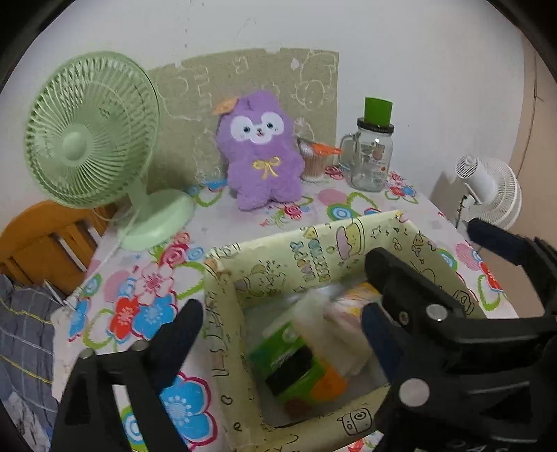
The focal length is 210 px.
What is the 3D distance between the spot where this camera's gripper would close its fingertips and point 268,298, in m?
0.093

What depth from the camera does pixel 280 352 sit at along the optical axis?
16.1 cm

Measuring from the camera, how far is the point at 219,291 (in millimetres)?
154

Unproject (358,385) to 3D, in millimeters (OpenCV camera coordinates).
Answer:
(74, 135, 161)

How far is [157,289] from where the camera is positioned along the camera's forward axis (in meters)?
0.257

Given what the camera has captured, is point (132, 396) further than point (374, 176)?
No

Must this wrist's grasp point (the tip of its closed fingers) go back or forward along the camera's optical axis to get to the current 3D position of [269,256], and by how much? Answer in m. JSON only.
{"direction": "forward", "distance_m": 0.050}

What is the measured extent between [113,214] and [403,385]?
590 mm

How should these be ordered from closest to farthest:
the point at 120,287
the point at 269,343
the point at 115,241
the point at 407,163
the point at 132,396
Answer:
1. the point at 132,396
2. the point at 269,343
3. the point at 120,287
4. the point at 115,241
5. the point at 407,163

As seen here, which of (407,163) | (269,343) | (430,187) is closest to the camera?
(269,343)

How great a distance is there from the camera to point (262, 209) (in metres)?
0.370

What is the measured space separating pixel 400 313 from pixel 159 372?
0.089 m

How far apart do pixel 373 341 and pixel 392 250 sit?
0.532ft

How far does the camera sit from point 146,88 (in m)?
0.158

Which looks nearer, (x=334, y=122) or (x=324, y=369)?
(x=324, y=369)

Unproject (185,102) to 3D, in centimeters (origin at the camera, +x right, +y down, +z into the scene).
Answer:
(-18.8, -27.8, 32.2)

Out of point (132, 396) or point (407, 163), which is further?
point (407, 163)

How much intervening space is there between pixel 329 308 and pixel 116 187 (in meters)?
0.293

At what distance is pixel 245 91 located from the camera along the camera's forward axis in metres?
0.339

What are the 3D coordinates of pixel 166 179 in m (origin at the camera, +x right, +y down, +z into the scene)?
(-0.262, -0.146, 0.425)

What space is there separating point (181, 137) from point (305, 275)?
0.378 meters

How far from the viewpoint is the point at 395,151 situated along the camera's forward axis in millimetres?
500

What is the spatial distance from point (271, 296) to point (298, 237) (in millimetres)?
74

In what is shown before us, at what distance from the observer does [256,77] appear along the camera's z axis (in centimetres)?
32.4

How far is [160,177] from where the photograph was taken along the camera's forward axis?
41.7cm

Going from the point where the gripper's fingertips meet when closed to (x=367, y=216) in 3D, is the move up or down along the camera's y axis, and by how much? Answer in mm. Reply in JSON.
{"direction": "up", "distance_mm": 60}

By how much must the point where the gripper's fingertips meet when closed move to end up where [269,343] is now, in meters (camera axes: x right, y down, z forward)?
(-0.010, 0.051, 0.040)
